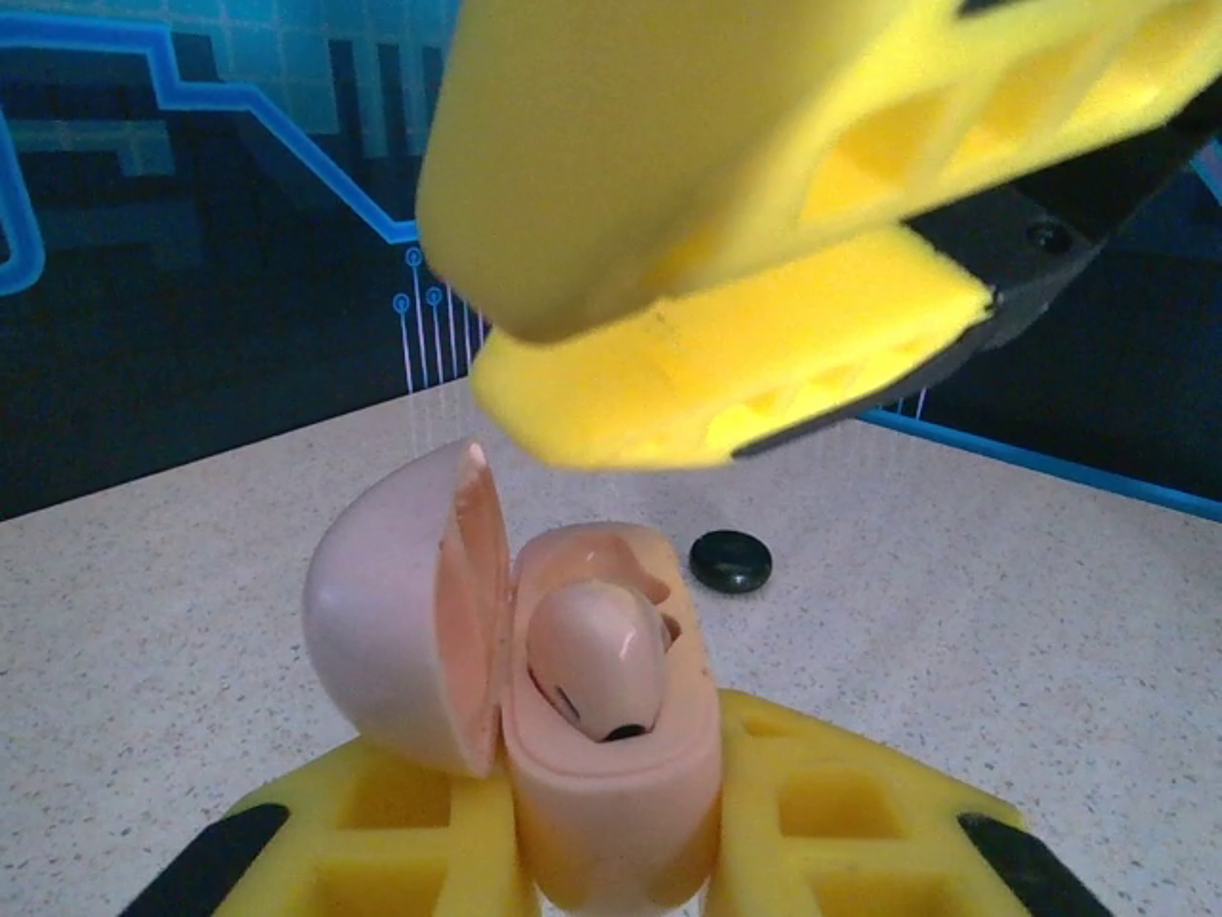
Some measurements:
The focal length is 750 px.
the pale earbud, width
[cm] 1.3
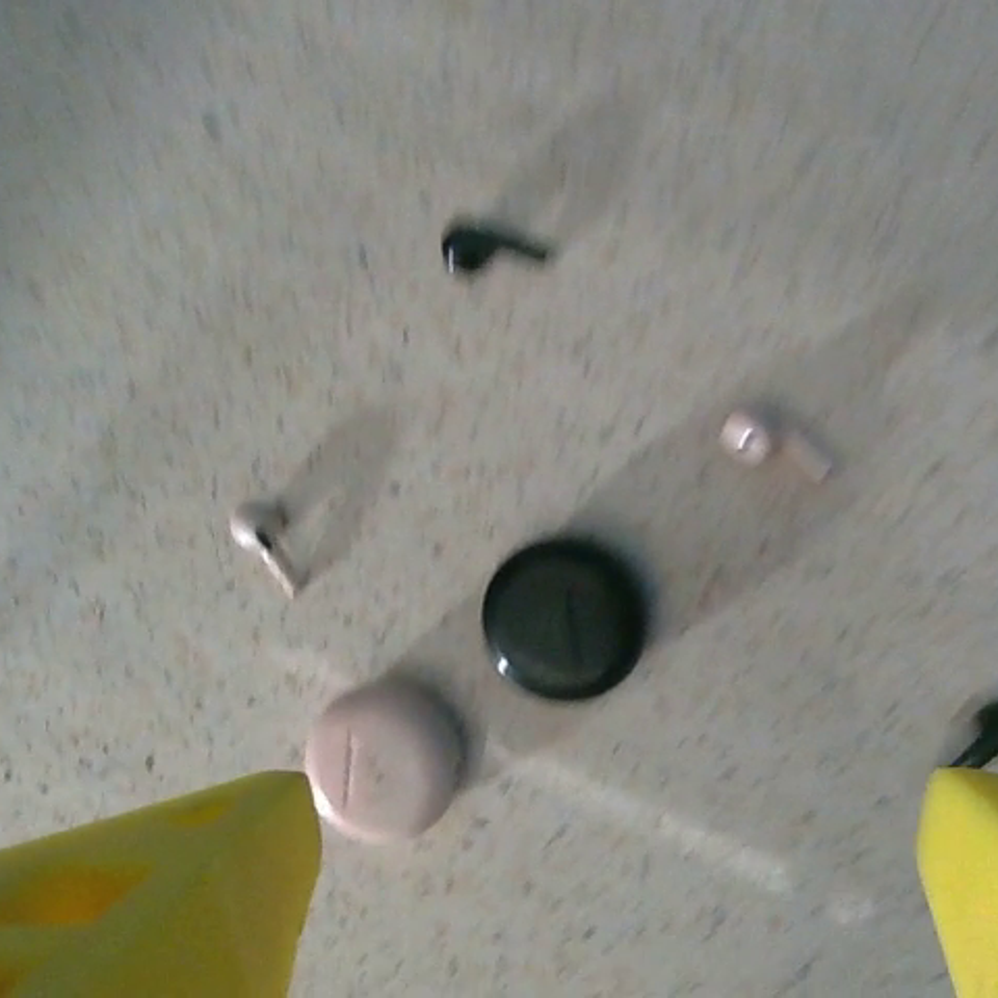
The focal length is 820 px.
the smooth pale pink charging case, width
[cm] 4.9
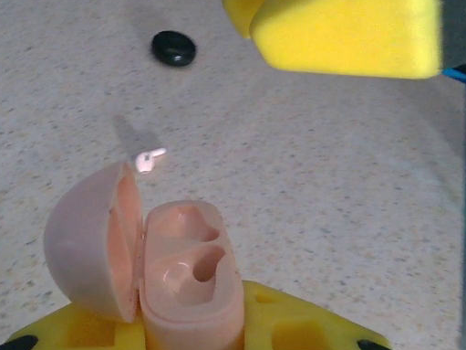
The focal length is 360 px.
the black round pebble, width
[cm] 4.5
